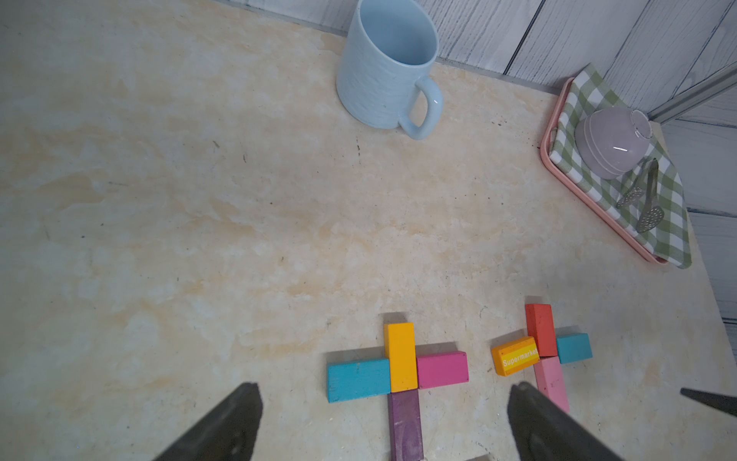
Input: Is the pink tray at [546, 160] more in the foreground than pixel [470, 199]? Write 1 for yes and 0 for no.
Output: 0
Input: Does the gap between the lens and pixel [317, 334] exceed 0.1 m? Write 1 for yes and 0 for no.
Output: 1
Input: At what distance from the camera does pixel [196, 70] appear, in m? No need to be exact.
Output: roughly 0.27 m
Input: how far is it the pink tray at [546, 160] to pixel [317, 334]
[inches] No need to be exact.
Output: roughly 16 in
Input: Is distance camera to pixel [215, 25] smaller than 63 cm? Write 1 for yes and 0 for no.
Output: 1
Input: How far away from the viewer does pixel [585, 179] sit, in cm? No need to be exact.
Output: roughly 41 cm
